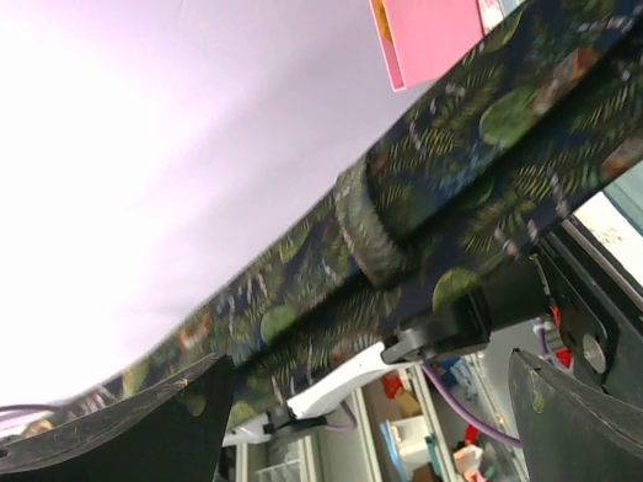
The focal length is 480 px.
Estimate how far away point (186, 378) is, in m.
0.118
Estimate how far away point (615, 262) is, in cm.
30.1
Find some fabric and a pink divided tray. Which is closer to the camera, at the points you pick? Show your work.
Fabric: pixel (578, 86), depth ≈ 10.4 cm
Pink divided tray: pixel (433, 31), depth ≈ 37.8 cm
Depths: 10.4 < 37.8
Closer to the camera: fabric
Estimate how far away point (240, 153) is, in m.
0.583
